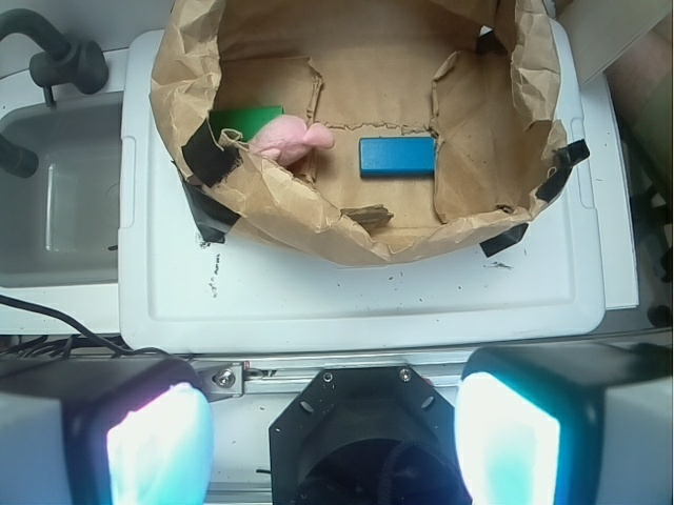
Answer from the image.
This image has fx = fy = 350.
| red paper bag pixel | not in the image |
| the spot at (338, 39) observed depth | 295 mm |
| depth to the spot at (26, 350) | 289 mm |
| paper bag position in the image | (316, 226) |
